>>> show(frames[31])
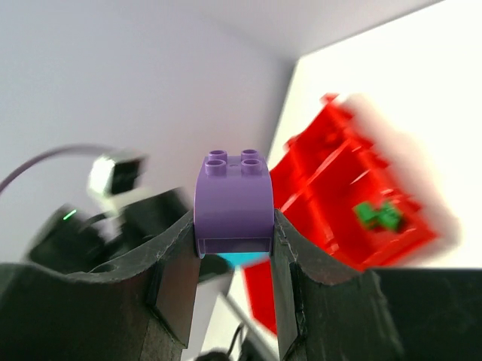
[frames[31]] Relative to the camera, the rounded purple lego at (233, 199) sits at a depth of 4.9 in.
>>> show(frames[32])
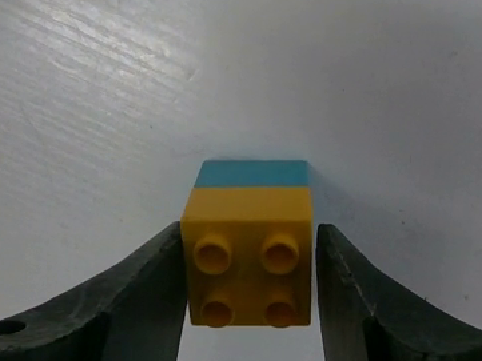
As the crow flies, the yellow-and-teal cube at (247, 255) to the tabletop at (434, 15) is 3.2 in.
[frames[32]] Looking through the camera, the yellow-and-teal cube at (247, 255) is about 5.2 in away.
